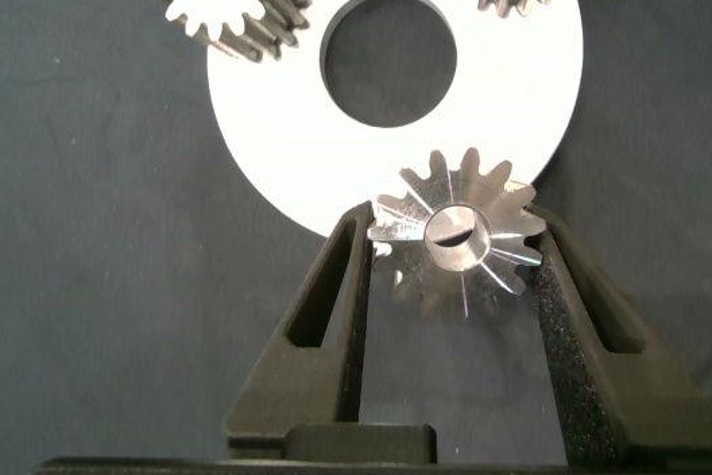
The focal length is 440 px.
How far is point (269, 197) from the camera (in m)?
0.167
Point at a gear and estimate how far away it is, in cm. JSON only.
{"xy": [242, 20], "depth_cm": 13.8}
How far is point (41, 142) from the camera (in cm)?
18.4
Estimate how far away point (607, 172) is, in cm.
16.5
